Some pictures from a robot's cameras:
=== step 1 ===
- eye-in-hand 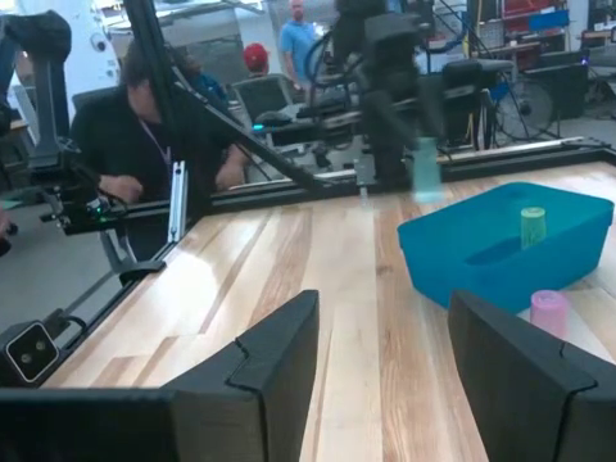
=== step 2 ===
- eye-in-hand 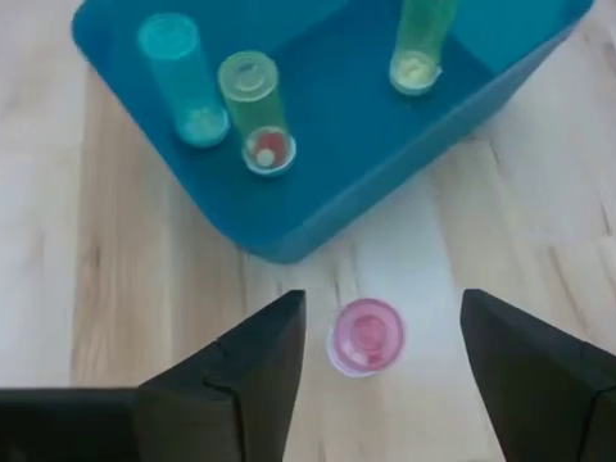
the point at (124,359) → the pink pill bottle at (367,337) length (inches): 4.7
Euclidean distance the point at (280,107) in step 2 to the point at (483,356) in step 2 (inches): 4.9
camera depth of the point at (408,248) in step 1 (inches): 15.7
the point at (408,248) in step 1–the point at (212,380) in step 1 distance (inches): 14.0
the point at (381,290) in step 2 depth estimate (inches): 7.5
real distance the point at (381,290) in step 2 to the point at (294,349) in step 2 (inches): 4.2
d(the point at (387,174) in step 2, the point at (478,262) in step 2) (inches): 2.8
